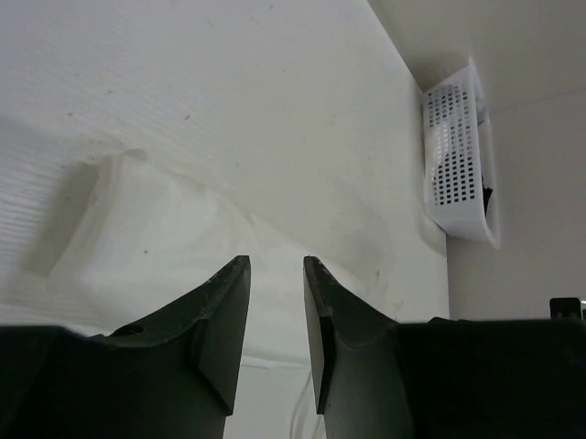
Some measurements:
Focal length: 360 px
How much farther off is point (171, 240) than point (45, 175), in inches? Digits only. 2.0
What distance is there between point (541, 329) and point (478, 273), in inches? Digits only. 34.0
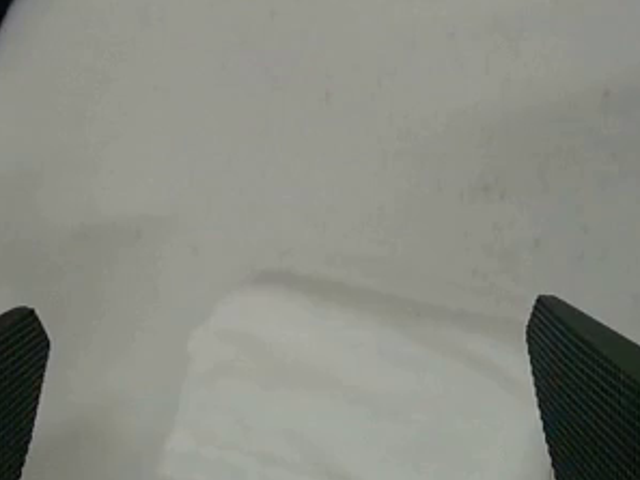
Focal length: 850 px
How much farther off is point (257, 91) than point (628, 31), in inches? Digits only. 5.2
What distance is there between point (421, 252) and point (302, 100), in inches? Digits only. 4.3
